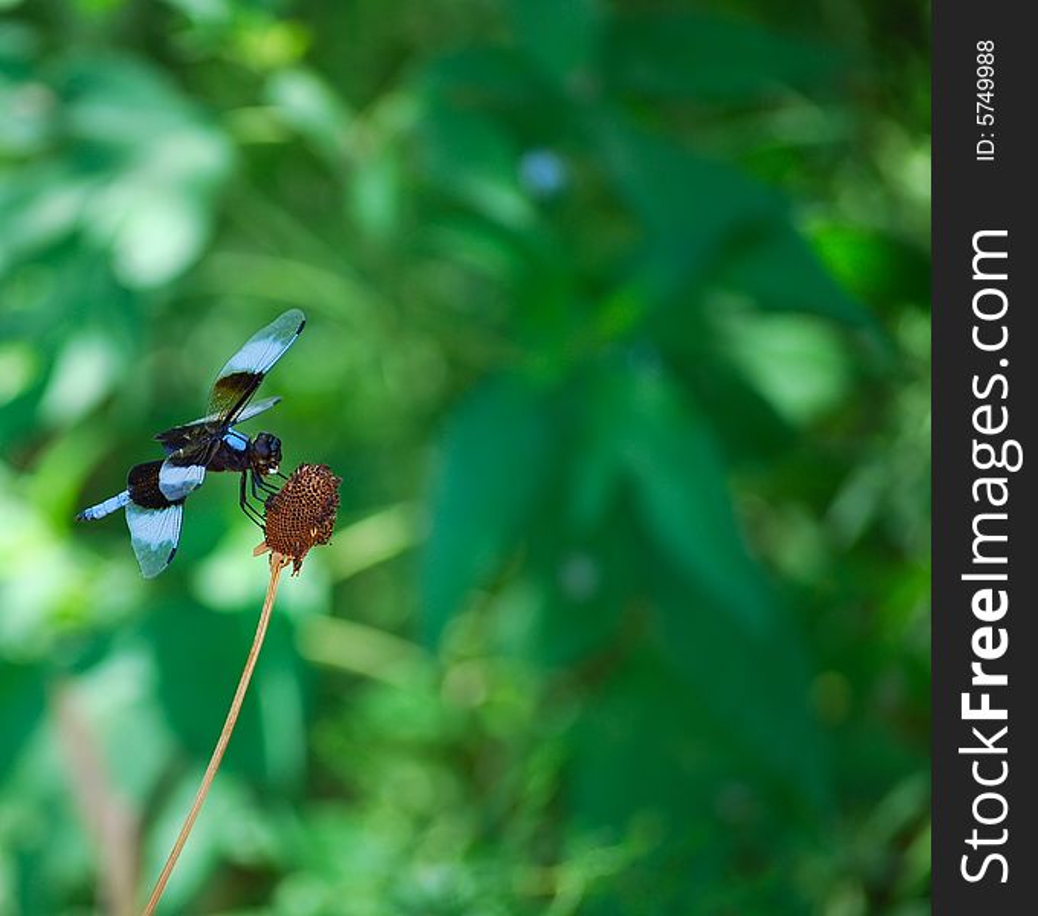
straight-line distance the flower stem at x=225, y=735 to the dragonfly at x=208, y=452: 0.057 metres.
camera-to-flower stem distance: 0.359 metres.
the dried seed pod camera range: 0.383 metres.
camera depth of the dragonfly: 0.388 metres.
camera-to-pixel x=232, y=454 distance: 0.404 metres.
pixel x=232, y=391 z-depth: 0.394 metres.
